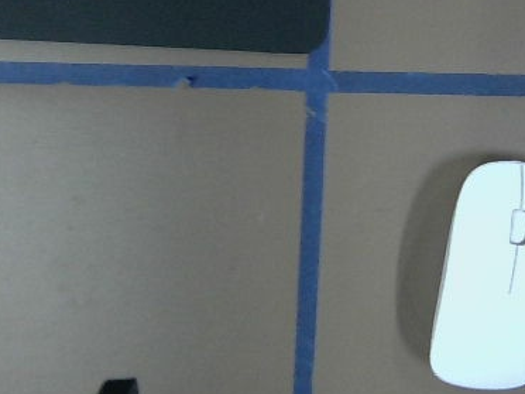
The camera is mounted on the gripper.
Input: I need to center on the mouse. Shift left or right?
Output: Right.
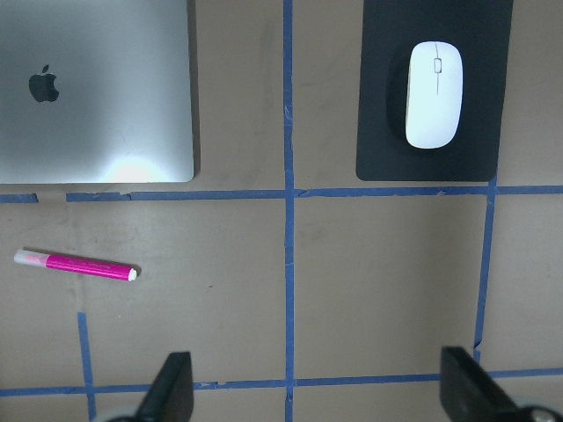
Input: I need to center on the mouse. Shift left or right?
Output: Right.
